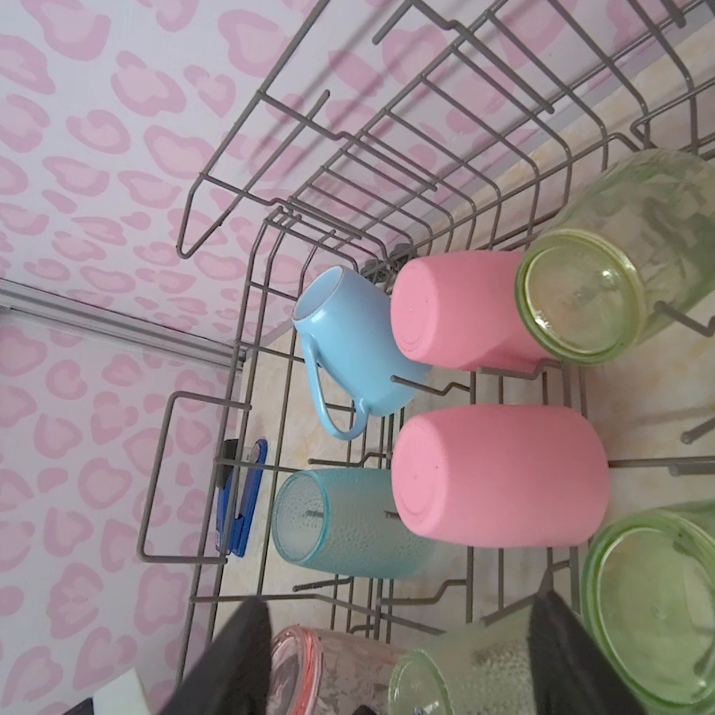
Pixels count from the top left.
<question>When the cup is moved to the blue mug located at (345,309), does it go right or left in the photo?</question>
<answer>left</answer>
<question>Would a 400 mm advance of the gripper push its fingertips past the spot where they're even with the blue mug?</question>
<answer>yes</answer>
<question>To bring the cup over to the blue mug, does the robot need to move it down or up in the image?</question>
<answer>up</answer>
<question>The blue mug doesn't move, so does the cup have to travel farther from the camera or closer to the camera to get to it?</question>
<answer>farther</answer>
